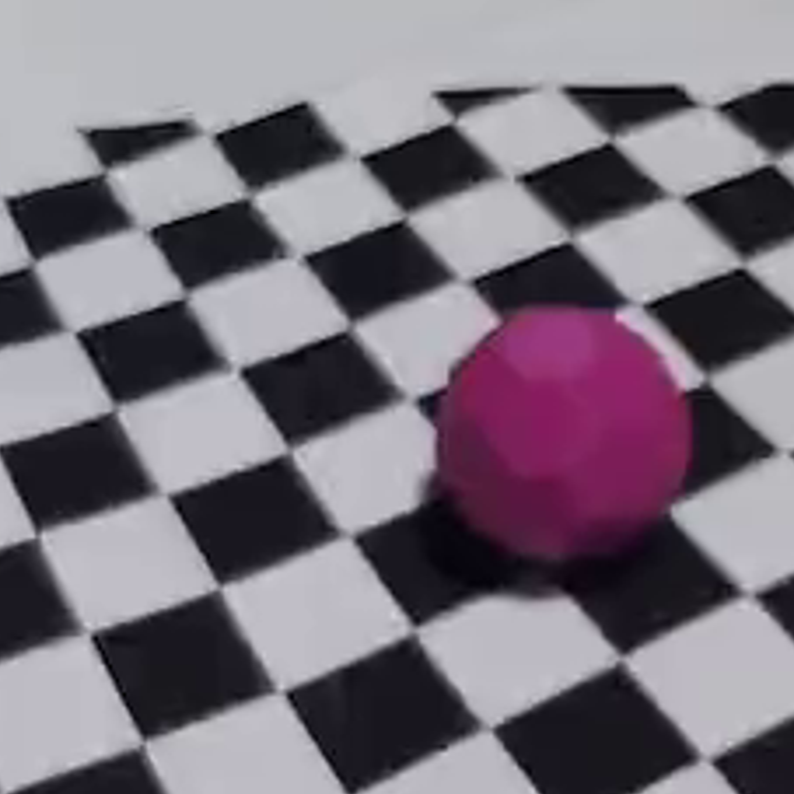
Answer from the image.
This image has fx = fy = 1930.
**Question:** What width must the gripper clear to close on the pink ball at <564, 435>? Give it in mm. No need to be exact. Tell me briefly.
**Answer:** 34mm or so.

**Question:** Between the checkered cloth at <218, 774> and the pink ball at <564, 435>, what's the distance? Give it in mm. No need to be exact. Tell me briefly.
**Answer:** Approximately 61mm.

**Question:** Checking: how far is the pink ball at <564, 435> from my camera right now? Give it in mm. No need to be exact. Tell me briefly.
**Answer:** About 240mm from the camera.

